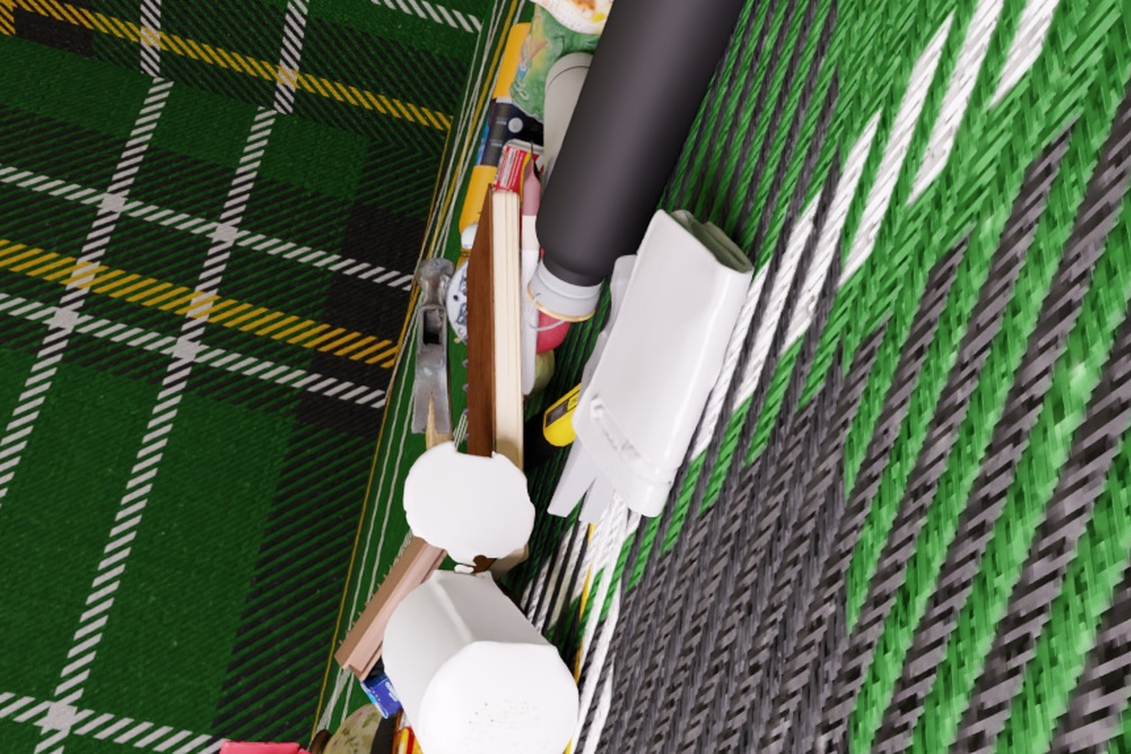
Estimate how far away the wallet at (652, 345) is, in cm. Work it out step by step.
Opposite edges: (713, 224), (613, 492)
True span ≈ 12.2 cm
Apparent span = √((713 - 613)² + (492 - 224)²) = 286 px
Focal length ≈ 1210 px
Depth = focal length × true span / apparent span = 1210 × 12.2 / 286 = 51.6 cm
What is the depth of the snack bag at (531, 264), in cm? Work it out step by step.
Opposite edges: (531, 165), (529, 394)
True span ≈ 14.3 cm
Apparent span = √((531 - 529)² + (394 - 165)²) = 229 px
Depth = focal length × true span / apparent span = 1210 × 14.3 / 229 = 75.6 cm
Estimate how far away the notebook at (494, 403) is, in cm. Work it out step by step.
Opposite edges: (497, 188), (497, 573)
True span ≈ 24.6 cm
Apparent span = 573 - 188 = 385 px
Depth = focal length × true span / apparent span = 1210 × 24.6 / 385 = 77.3 cm
